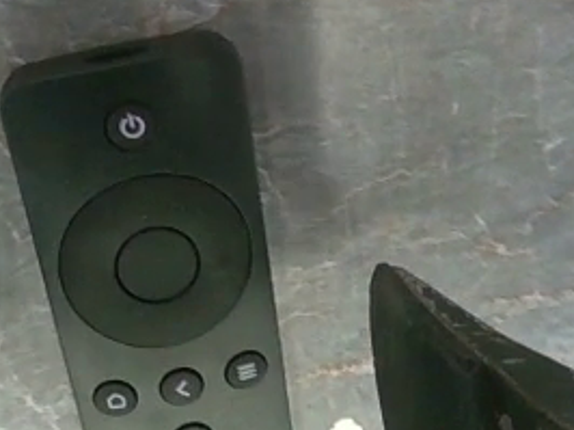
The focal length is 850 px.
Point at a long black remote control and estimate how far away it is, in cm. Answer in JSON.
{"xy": [132, 145], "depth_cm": 13.1}
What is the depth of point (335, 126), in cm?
15.0
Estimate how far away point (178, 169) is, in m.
0.134
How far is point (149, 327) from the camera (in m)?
0.144
